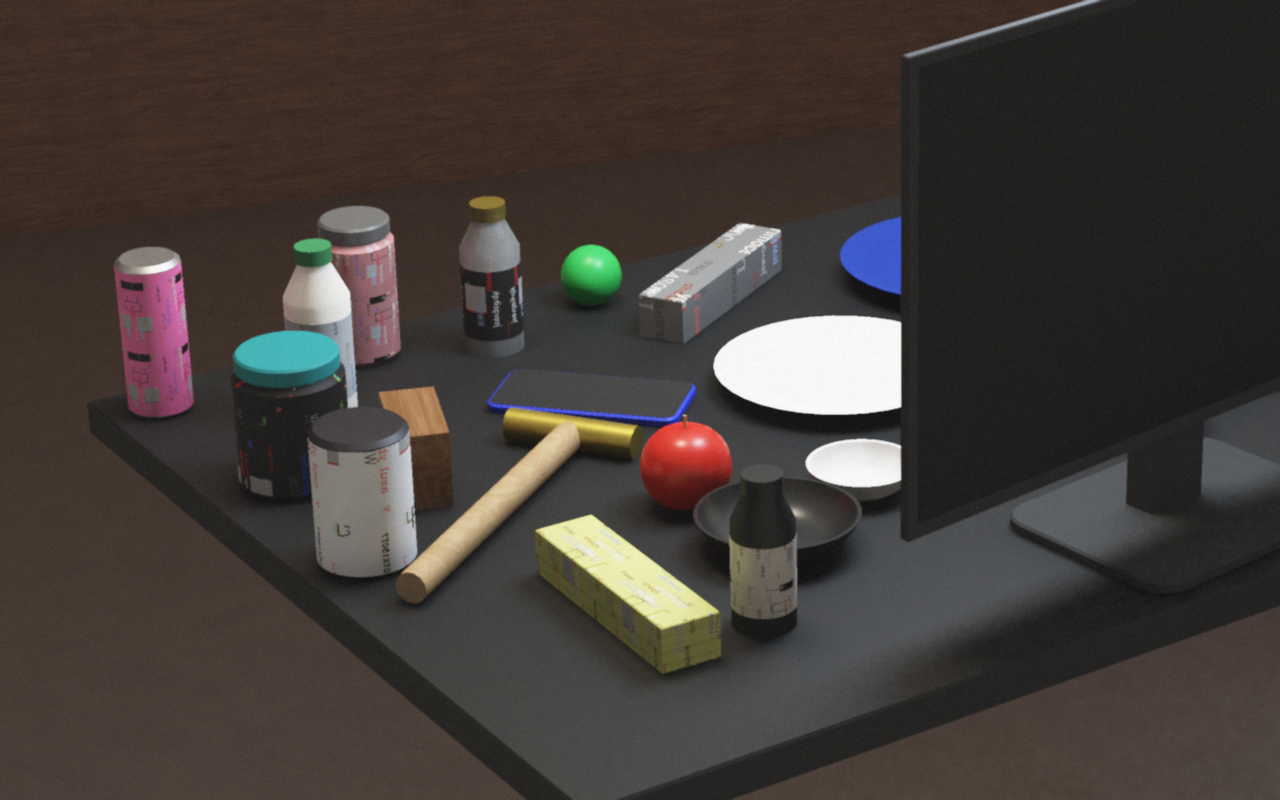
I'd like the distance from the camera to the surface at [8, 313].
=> ~5.4m
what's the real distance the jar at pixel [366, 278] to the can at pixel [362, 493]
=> ~0.4m
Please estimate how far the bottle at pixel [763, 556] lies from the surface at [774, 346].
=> ~0.5m
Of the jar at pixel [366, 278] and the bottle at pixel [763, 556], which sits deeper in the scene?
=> the jar
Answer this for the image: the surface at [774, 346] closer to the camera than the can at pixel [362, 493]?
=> no
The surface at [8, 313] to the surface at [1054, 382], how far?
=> ~3.3m
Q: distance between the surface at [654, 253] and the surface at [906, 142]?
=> ~3.4m
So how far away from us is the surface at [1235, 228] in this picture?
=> ~2.4m
